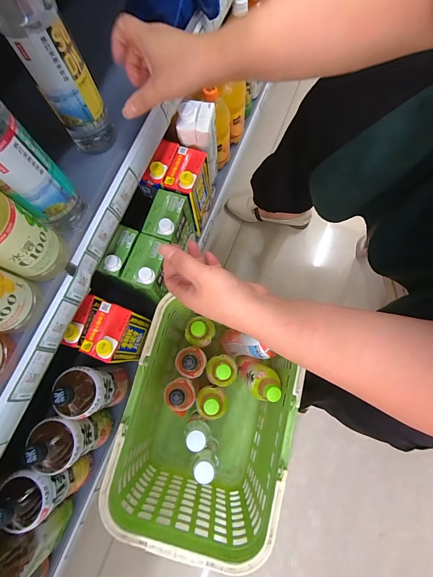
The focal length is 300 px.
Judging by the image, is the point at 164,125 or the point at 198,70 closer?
the point at 198,70

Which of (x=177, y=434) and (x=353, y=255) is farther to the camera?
(x=353, y=255)

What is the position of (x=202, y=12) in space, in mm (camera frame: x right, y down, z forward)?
(-22, -418, 450)

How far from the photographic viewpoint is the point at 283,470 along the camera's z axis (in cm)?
49.9

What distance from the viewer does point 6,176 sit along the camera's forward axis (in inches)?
10.20

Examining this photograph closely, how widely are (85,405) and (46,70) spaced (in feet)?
1.57

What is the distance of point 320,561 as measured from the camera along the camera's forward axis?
683 mm

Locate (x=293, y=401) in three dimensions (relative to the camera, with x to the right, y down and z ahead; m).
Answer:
(0.137, 0.201, 0.528)

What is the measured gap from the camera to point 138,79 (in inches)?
14.58

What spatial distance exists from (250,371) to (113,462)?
1.006 ft

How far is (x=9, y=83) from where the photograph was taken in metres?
0.42

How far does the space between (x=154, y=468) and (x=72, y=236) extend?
1.933 ft

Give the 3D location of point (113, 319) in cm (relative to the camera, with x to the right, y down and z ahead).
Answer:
(-17.2, 5.3, 49.6)

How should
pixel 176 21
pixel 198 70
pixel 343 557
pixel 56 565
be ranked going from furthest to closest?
pixel 343 557 > pixel 56 565 > pixel 176 21 > pixel 198 70

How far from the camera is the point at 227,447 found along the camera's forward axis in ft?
2.36

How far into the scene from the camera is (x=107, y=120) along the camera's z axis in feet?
1.34

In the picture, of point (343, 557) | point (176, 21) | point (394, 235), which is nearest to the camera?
point (176, 21)

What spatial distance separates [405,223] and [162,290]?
0.44 metres

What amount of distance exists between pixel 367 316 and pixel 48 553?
0.67 m

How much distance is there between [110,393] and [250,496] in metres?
0.36

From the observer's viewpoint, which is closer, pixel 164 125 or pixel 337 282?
pixel 164 125

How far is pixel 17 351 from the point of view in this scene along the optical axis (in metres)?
0.33

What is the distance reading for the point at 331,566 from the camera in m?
0.67
